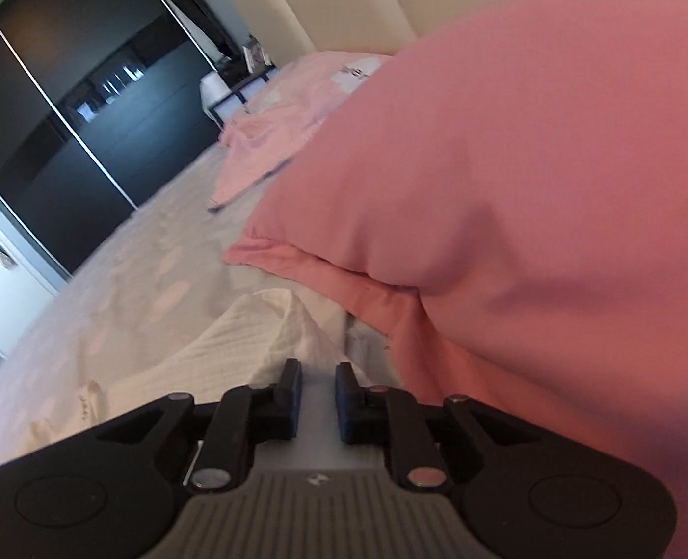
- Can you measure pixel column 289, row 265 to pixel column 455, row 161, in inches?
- 8 inches
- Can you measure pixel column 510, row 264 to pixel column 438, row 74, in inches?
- 5 inches
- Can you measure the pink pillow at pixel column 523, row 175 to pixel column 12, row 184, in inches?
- 106 inches
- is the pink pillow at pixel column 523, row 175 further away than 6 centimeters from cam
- yes
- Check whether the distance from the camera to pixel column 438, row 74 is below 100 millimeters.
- no
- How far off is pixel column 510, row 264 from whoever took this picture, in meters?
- 0.10 meters
